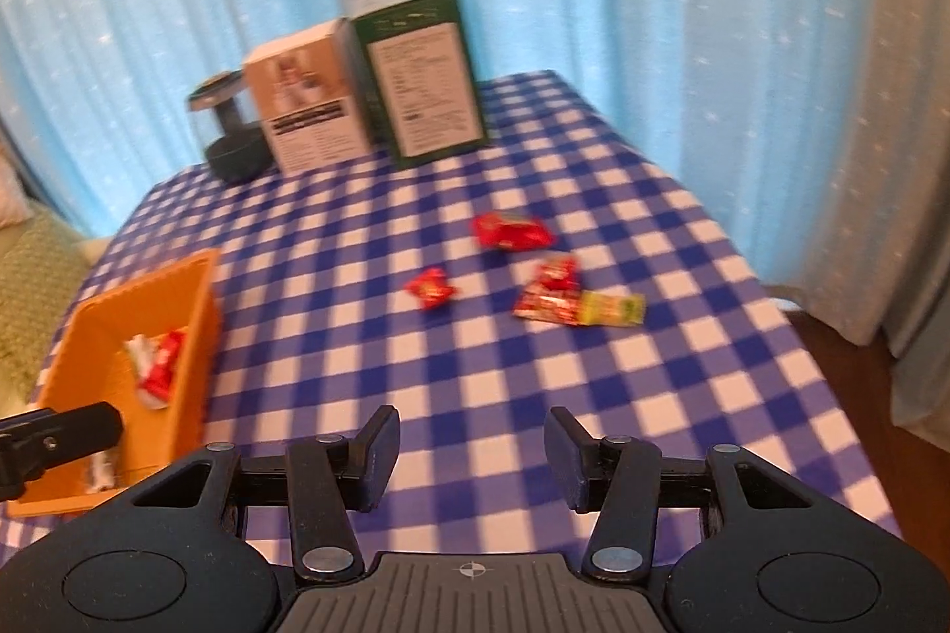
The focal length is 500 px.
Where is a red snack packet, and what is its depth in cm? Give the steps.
Pixel: (507, 231)
Edge pixels: (472, 228), (552, 236)
Size in the image = √((552 − 472)² + (236 − 228)²) = 80 px
Actual size ≈ 7.2 cm
Distance = focal length × actual size ÷ size in the image = 500 × 7.2 ÷ 80 = 45.0 cm
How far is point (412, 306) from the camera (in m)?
0.425
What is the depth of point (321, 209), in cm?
57.2
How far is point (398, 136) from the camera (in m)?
0.566
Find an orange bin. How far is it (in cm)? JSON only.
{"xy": [174, 297], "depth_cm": 45.1}
